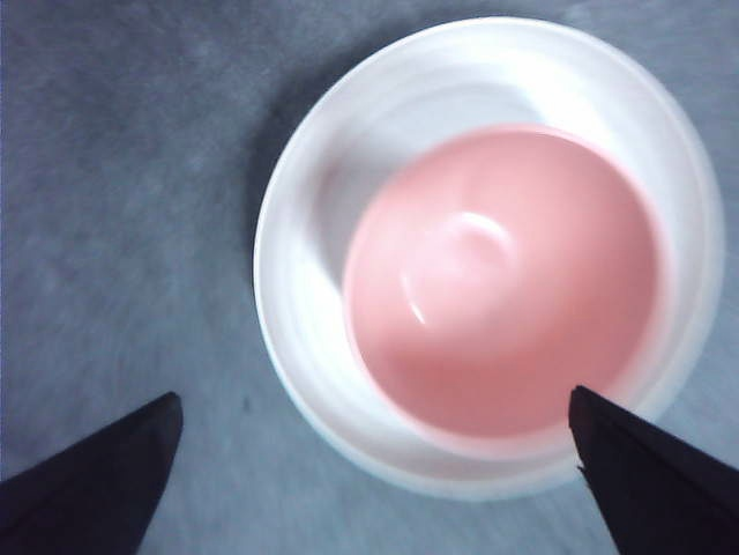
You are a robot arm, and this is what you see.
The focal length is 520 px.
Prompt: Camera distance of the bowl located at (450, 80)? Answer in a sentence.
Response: The depth is 8.6 inches.

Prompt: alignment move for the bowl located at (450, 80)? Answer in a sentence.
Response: Jog 1.2 inches right and 2.8 inches up.

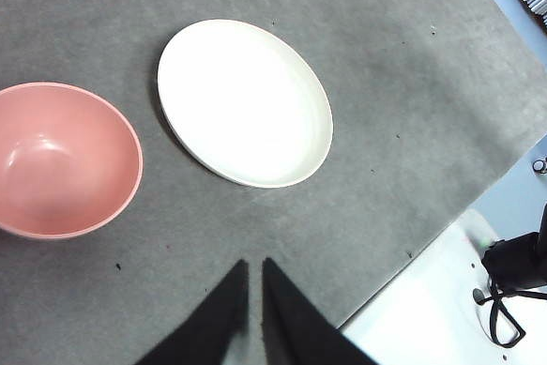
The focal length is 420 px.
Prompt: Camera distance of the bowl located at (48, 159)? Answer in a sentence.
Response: The depth is 13.6 inches.

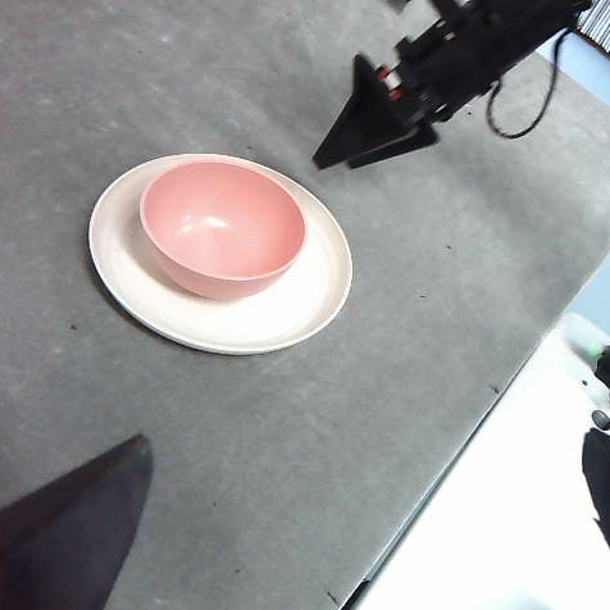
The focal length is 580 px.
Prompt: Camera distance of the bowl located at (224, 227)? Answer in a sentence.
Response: The depth is 19.0 inches.

